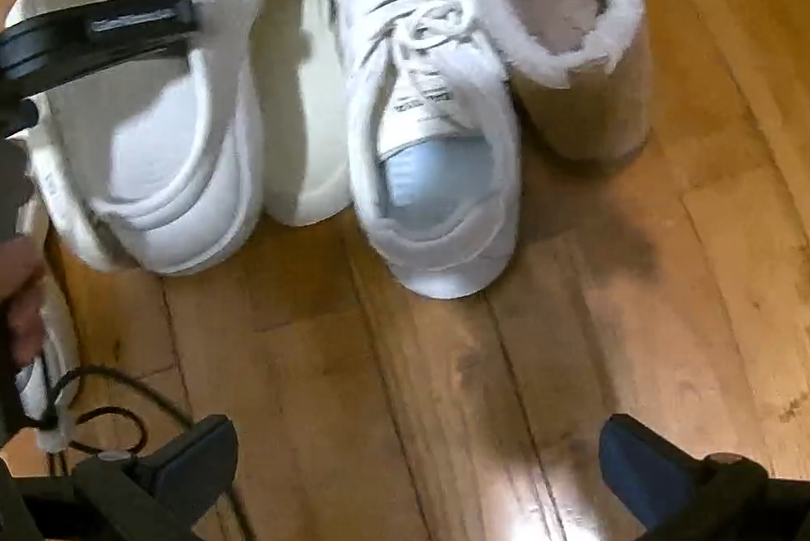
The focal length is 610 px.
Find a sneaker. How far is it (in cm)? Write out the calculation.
Position in the image: (431, 120)
Endpoints: (348, 117), (510, 104)
Size in the image = √((510 - 348)² + (117 - 104)²) = 163 px
Real size ≈ 8.3 cm
Depth = focal length · real size / size in the image = 610 · 8.3 / 163 = 31.1 cm
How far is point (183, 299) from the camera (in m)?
0.40
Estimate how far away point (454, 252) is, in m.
0.29
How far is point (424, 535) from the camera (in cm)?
33.3
